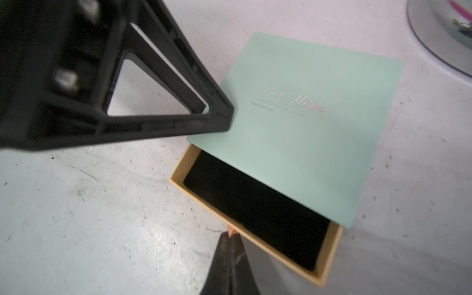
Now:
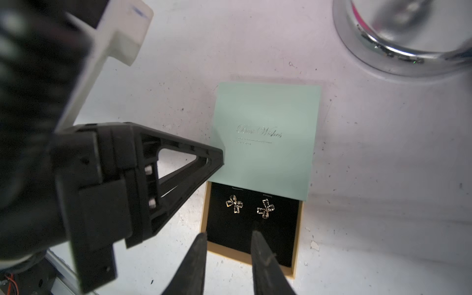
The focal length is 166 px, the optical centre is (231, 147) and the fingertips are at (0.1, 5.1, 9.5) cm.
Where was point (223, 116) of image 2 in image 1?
[243, 68]
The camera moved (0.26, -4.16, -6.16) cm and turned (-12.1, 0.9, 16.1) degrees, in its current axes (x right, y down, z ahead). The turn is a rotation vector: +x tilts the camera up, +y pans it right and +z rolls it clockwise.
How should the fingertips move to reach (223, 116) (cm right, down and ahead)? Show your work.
Match in image 1: (243, 68)
Lens distortion: small
Corrected for the turn = (243, 68) rotated by (12.1, -0.9, -16.1) degrees = (211, 20)
Disparity in y = 20 − 116 = -96 px
Pixels from centre = 20 − 147 = -127 px
Depth = (focal length × move down − pixels from centre × move ahead) / disparity = (166 × (-4.16) − (-127) × (-6.16)) / (-96) = (-690.56 − 782.32) / (-96) = -1472.88 / (-96) = 15.3 cm
Right of the camera ≈ -0.7 cm
Down from the camera ≈ -2.7 cm
Offset = (right, down, depth) − fingertips = (-0.7, -2.7, 15.3) − (0.1, 5.1, 9.5) = (-0.8, -7.8, 5.8) cm
Between the fingers? no
